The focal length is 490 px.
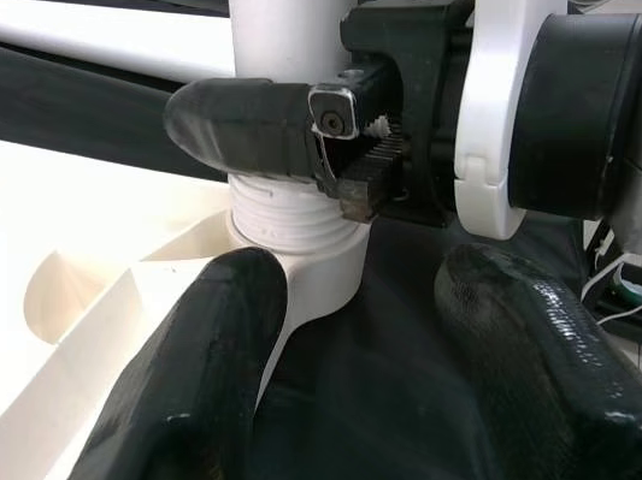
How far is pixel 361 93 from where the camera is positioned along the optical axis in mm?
103

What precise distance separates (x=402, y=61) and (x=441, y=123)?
0.053 ft

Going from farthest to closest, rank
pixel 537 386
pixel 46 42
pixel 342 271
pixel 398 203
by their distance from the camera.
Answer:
pixel 46 42, pixel 342 271, pixel 398 203, pixel 537 386

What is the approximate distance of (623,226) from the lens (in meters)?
0.10

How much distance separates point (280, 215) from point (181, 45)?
8.14 inches

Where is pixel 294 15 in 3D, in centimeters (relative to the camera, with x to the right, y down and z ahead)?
(-0.7, -5.8, 12.7)

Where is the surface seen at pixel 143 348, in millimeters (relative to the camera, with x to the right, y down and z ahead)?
(-24, 15, 68)

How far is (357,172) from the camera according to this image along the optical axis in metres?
0.12

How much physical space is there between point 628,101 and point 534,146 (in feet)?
0.06

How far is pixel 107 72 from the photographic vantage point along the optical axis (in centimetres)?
33.1

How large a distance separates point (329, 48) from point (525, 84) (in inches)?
2.18

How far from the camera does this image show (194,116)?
0.460 feet

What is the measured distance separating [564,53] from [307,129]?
0.06 metres

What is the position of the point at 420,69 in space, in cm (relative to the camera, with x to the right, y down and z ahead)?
(2.2, -3.7, 10.6)

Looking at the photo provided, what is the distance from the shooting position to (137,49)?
318mm

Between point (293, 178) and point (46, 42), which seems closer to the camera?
point (293, 178)

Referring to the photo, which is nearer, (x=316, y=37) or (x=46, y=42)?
(x=316, y=37)

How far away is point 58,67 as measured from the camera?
12.85 inches

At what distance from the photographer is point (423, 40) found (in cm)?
10.4

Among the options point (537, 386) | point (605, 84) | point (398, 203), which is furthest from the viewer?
point (398, 203)

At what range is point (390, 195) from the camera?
0.400ft

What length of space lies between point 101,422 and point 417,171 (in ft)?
0.27
